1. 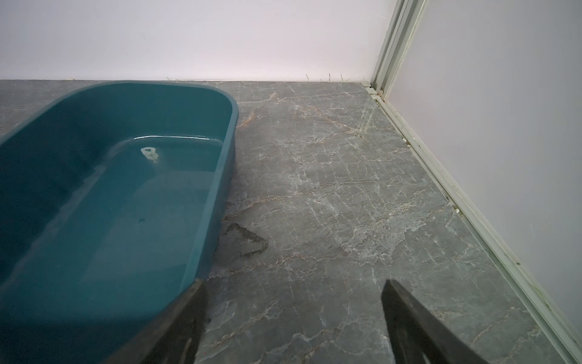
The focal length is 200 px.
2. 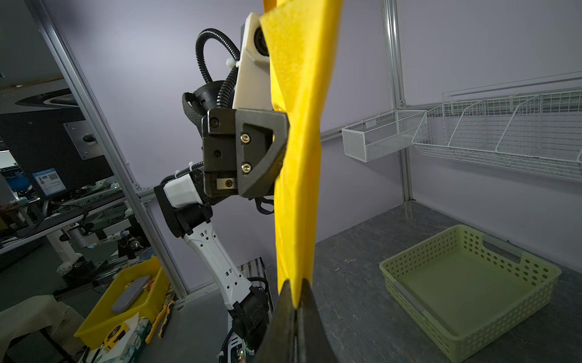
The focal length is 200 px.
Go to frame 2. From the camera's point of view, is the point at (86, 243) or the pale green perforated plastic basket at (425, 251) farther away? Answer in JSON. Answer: {"answer": "point at (86, 243)"}
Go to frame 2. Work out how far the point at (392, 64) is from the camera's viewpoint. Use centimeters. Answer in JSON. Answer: {"answer_cm": 81.0}
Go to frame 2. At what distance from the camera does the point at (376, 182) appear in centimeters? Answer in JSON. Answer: {"answer_cm": 89.8}
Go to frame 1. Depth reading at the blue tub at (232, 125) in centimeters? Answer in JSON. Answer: {"answer_cm": 18.0}
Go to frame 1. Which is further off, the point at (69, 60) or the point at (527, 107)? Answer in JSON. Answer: {"answer": "point at (69, 60)"}
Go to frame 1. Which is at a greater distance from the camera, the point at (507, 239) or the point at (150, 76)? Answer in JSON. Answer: {"answer": "point at (150, 76)"}
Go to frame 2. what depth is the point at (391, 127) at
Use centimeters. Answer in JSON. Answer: {"answer_cm": 83.5}
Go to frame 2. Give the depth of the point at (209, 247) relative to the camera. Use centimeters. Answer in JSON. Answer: {"answer_cm": 47.4}
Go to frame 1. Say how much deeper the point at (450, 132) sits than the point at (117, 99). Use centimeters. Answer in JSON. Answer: {"answer_cm": 8.1}
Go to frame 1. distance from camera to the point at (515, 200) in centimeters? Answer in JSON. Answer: {"answer_cm": 22.1}
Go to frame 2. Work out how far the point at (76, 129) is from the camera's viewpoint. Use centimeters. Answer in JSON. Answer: {"answer_cm": 64.4}
